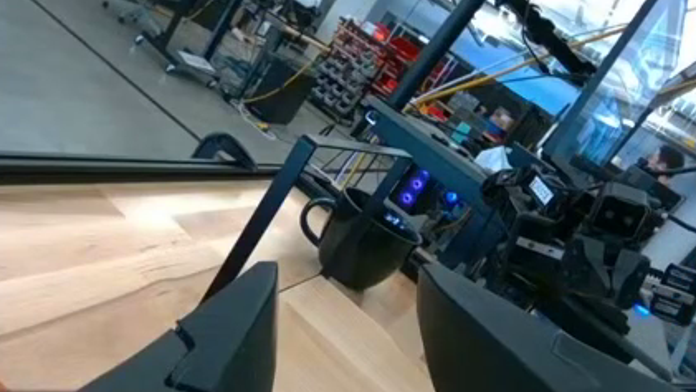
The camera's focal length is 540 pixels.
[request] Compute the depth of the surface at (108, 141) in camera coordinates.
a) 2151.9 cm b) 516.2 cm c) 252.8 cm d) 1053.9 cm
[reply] c
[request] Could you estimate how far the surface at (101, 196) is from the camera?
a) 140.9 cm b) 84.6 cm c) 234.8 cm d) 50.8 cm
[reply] d
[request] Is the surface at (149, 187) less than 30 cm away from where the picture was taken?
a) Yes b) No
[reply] b
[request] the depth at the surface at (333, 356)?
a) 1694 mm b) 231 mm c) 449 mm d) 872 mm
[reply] c
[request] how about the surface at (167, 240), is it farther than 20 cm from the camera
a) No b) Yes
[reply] b
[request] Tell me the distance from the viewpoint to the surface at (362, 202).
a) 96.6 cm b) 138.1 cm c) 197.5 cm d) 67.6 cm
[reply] d
